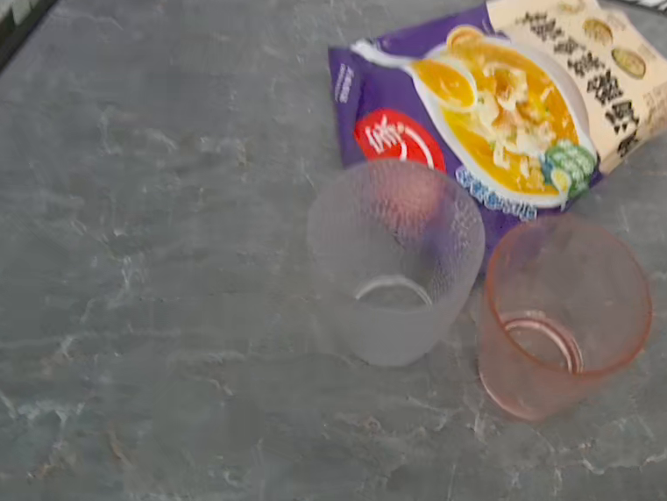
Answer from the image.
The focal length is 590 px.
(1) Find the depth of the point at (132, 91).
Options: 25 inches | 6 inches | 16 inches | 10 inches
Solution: 16 inches
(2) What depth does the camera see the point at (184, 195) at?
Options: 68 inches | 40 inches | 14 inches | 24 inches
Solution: 14 inches
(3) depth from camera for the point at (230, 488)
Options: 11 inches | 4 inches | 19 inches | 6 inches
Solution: 11 inches
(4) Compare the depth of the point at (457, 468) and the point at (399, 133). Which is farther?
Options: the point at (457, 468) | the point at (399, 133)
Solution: the point at (399, 133)
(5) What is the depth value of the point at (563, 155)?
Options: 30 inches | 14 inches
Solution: 14 inches
